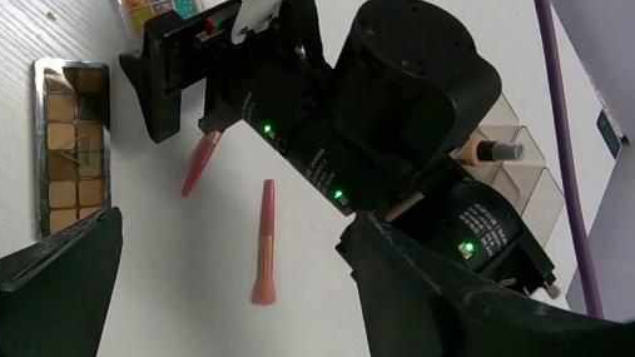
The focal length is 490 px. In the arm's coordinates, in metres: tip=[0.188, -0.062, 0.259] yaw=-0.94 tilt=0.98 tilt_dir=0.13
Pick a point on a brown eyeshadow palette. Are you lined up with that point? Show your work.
Brown eyeshadow palette: at (70, 89)
Where the gripper would land, going straight down: (47, 169)
Error right in the image: about 0.018 m
Error up in the image: about 0.056 m
Image right, in the arm's axes = (cos(yaw), sin(yaw)) = (cos(-0.94), sin(-0.94)) = (0.590, -0.808)
Image up, in the arm's axes = (-sin(yaw), cos(yaw)) = (0.808, 0.590)
Move = error right * image right + error up * image up = 0.018 * (0.590, -0.808) + 0.056 * (0.808, 0.590) = (0.056, 0.018) m
Target = tip + move = (0.188, -0.062) + (0.056, 0.018) = (0.244, -0.044) m
Length of the move = sqrt(0.056^2 + 0.018^2) = 0.059 m
Lined up (within 0.02 m)? 0.059 >= 0.02, so no
